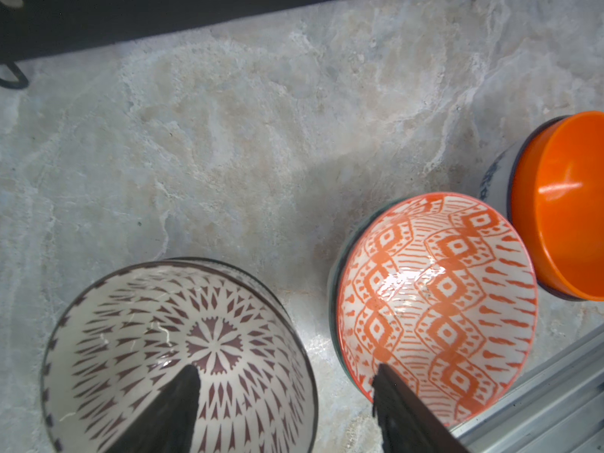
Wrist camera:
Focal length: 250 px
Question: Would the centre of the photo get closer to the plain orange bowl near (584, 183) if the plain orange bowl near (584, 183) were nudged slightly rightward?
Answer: No.

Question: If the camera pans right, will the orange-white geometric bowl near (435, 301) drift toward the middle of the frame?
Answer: Yes.

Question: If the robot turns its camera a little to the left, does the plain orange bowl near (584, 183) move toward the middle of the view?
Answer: No.

